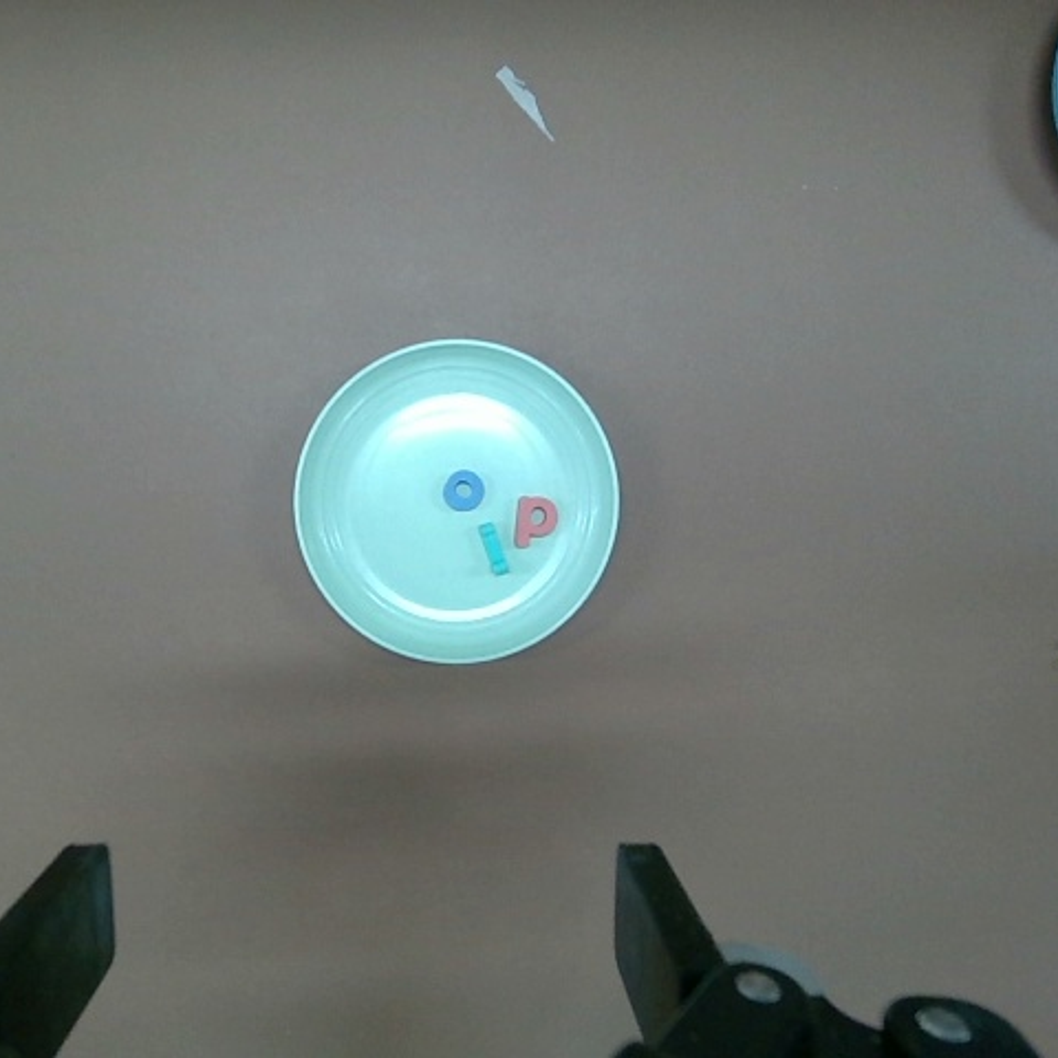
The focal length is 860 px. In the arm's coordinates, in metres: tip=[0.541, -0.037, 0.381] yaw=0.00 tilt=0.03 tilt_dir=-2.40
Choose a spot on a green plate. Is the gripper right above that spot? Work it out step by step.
Green plate: at (382, 565)
Going straight down, the gripper lands at: (421, 570)
Offset right in the image ≈ -0.025 m
Offset up in the image ≈ 0.004 m
Image right, in the arm's axes = (cos(yaw), sin(yaw)) = (cos(0.00), sin(0.00)) = (1.000, 0.000)
Image up, in the arm's axes = (-sin(yaw), cos(yaw)) = (0.000, 1.000)
Move = offset right × image right + offset up × image up = -0.025 × (1.000, 0.000) + 0.004 × (0.000, 1.000) = (-0.025, 0.004) m
Goal = tip + move = (0.541, -0.037) + (-0.025, 0.004) = (0.516, -0.033) m
Distance to move = √((-0.025)² + 0.004²) = 0.025 m
Lined up (within 0.02 m)? 0.025 ≥ 0.02, so no
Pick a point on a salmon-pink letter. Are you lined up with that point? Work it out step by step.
Salmon-pink letter: at (534, 521)
Going straight down, the gripper lands at: (421, 570)
Offset right in the image ≈ 0.071 m
Offset up in the image ≈ 0.030 m
Image right, in the arm's axes = (cos(yaw), sin(yaw)) = (cos(0.00), sin(0.00)) = (1.000, 0.000)
Image up, in the arm's axes = (-sin(yaw), cos(yaw)) = (0.000, 1.000)
Move = offset right × image right + offset up × image up = 0.071 × (1.000, 0.000) + 0.030 × (0.000, 1.000) = (0.071, 0.030) m
Goal = tip + move = (0.541, -0.037) + (0.071, 0.030) = (0.612, -0.007) m
Distance to move = √(0.071² + 0.030²) = 0.077 m
Lined up (within 0.02 m)? 0.077 ≥ 0.02, so no
